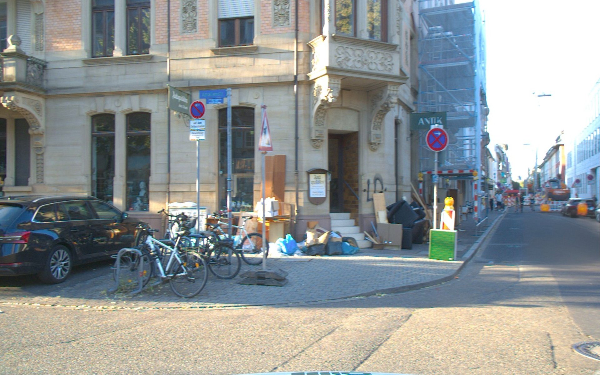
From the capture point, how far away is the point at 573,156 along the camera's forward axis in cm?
7087

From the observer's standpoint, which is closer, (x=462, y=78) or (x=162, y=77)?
(x=162, y=77)

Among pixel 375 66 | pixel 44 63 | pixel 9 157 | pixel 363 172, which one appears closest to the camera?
pixel 375 66

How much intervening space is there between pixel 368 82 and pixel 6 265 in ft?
32.1

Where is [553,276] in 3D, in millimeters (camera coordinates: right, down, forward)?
(4912, 1722, 9961)

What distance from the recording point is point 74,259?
9.25 m

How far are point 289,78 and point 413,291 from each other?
735cm

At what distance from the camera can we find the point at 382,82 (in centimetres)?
1413

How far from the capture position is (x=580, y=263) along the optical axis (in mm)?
11841

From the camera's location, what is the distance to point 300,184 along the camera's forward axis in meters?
14.0

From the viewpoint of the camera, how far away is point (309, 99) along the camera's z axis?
46.1 ft

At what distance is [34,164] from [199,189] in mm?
5699

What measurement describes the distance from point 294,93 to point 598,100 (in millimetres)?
45881

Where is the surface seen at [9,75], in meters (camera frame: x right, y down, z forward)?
(-8.66, -3.05, 14.77)

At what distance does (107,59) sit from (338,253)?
29.7 ft

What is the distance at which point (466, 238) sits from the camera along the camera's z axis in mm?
18090

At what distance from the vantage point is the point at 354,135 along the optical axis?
15.3 meters

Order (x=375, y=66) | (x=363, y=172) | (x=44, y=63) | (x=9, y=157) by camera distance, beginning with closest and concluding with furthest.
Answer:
1. (x=375, y=66)
2. (x=363, y=172)
3. (x=44, y=63)
4. (x=9, y=157)

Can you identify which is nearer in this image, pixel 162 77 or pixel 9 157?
pixel 162 77

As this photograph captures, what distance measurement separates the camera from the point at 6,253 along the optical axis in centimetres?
811

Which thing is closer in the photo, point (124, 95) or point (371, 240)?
point (371, 240)

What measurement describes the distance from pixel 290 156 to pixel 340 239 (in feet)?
8.59

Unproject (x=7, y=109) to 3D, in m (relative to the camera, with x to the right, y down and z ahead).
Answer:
(-9.57, -2.31, 16.20)
